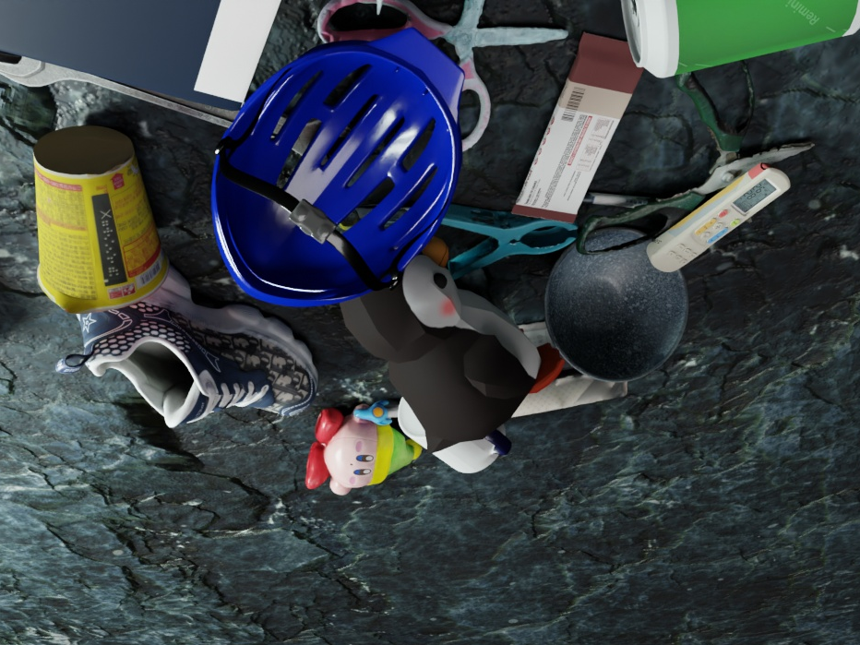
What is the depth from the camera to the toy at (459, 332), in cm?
70.8
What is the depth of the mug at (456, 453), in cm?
90.3
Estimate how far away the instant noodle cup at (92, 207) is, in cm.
63.9
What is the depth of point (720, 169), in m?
0.66
